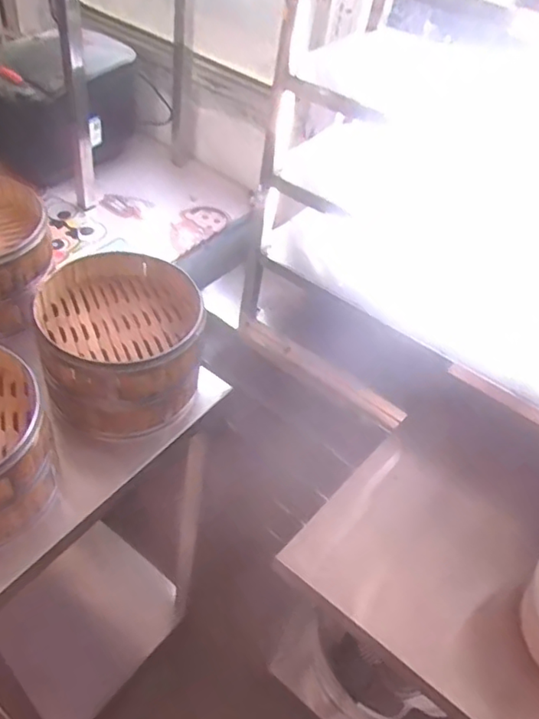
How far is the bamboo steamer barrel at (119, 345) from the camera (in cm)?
78.8
